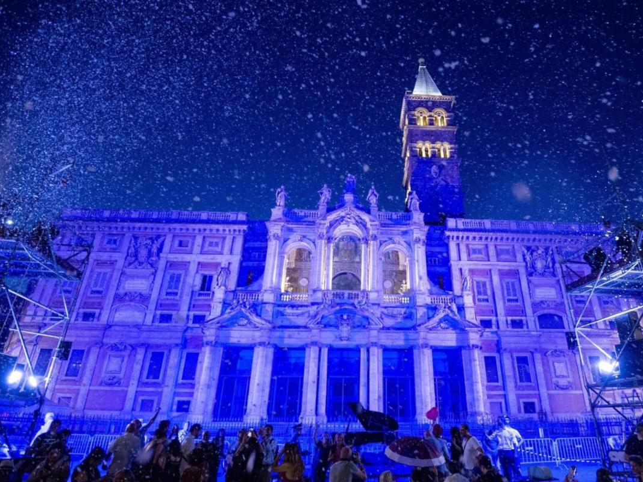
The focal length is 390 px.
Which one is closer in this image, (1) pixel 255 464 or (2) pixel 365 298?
(1) pixel 255 464

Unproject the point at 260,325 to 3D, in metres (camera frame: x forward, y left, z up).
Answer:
(25.14, 3.96, -5.52)

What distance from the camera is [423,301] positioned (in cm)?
2621

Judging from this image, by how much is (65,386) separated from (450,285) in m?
26.7

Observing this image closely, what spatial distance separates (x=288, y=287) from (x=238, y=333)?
16.4 feet

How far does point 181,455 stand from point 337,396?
18181 mm

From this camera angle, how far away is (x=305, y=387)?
23657 mm

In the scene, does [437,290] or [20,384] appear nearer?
[20,384]

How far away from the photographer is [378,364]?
955 inches

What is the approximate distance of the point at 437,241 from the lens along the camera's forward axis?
3052 centimetres

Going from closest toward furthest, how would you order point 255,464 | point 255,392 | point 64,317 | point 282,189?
point 255,464, point 64,317, point 255,392, point 282,189

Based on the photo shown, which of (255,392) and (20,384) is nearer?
(20,384)

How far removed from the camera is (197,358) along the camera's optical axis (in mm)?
25541

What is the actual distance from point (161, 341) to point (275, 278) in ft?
28.2

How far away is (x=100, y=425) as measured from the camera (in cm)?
2171

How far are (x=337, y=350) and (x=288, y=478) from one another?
1843cm

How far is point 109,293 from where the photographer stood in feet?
89.9

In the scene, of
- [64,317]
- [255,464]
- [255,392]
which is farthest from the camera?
[255,392]

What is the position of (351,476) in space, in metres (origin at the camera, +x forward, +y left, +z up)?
(6.55, -0.51, -4.01)

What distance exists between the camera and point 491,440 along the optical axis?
12.4 metres

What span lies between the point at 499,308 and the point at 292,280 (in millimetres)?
14863

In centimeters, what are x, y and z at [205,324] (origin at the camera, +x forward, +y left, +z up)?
(2523, 760, -546)

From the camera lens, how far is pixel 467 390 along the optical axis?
23921 mm
